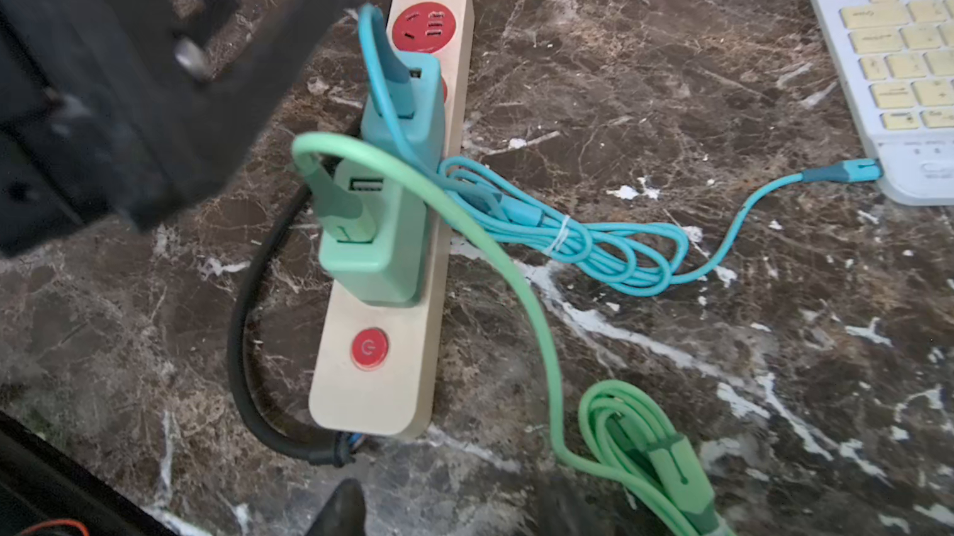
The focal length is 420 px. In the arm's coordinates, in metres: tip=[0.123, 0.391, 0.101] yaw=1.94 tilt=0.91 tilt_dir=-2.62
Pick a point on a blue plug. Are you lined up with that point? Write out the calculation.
Blue plug: at (843, 170)
Going straight down, the gripper lands at: (494, 482)
Gap right in the picture ≈ 0.168 m
Gap up in the picture ≈ 0.123 m
Picture right, in the arm's axes = (cos(yaw), sin(yaw)) = (cos(1.94), sin(1.94)) = (-0.361, 0.933)
Picture up, in the arm's axes = (-sin(yaw), cos(yaw)) = (-0.933, -0.361)
Move = gap right * picture right + gap up * picture up = 0.168 * (-0.361, 0.933) + 0.123 * (-0.933, -0.361) = (-0.175, 0.112) m
Goal = tip + move = (0.123, 0.391) + (-0.175, 0.112) = (-0.052, 0.503) m
Distance to move = sqrt((-0.175)^2 + 0.112^2) = 0.208 m
Lined up (within 0.02 m)? 0.208 >= 0.02, so no
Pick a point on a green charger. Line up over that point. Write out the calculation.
Green charger: at (373, 234)
Going straight down, the gripper lands at: (494, 482)
Gap right in the picture ≈ -0.028 m
Gap up in the picture ≈ 0.068 m
Picture right, in the arm's axes = (cos(yaw), sin(yaw)) = (cos(1.94), sin(1.94)) = (-0.361, 0.933)
Picture up, in the arm's axes = (-sin(yaw), cos(yaw)) = (-0.933, -0.361)
Move = gap right * picture right + gap up * picture up = -0.028 * (-0.361, 0.933) + 0.068 * (-0.933, -0.361) = (-0.053, -0.051) m
Goal = tip + move = (0.123, 0.391) + (-0.053, -0.051) = (0.070, 0.340) m
Distance to move = sqrt((-0.053)^2 + (-0.051)^2) = 0.074 m
Lined up before moving (within 0.02 m)? 0.074 >= 0.02, so no
